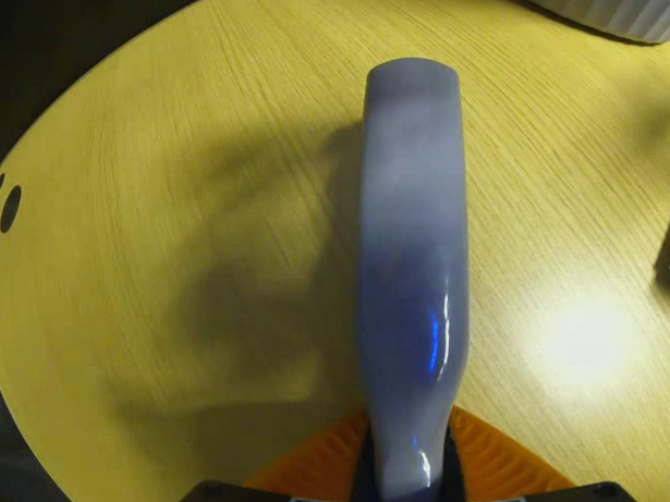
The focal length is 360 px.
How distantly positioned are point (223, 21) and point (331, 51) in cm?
13.1

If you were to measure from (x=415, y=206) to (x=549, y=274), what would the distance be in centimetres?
8.4

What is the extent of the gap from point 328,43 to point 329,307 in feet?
0.62

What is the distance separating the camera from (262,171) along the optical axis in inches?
6.96

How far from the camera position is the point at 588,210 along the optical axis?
0.14m

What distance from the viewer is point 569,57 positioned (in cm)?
16.0

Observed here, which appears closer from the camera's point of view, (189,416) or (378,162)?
(378,162)

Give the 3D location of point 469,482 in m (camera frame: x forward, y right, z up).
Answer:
(0.073, 0.034, -0.076)

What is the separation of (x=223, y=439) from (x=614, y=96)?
0.32m

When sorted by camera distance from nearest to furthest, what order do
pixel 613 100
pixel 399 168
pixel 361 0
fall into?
pixel 399 168
pixel 613 100
pixel 361 0

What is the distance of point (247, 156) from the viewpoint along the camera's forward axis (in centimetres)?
18.2

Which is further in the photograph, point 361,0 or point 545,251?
point 361,0

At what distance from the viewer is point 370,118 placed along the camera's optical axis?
0.11 m

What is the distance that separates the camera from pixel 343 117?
17.5cm

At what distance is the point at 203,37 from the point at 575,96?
28.5 centimetres

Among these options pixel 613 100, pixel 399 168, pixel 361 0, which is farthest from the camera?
pixel 361 0

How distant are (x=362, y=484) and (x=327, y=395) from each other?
6.4 cm

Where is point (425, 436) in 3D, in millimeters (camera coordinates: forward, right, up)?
(89, 24, -63)

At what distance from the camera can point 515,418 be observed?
123 millimetres

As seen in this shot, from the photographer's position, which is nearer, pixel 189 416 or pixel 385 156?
pixel 385 156

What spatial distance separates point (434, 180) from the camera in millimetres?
102

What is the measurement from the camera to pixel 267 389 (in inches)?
5.87

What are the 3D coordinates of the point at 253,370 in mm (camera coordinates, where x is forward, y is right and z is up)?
(153, -41, -63)
